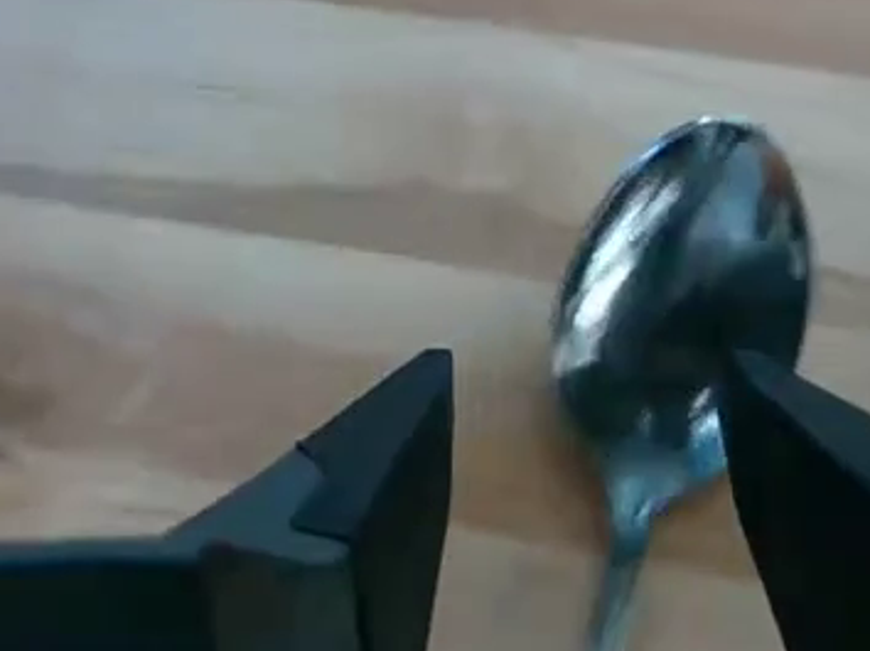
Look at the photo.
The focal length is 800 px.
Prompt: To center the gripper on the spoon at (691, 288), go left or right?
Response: right

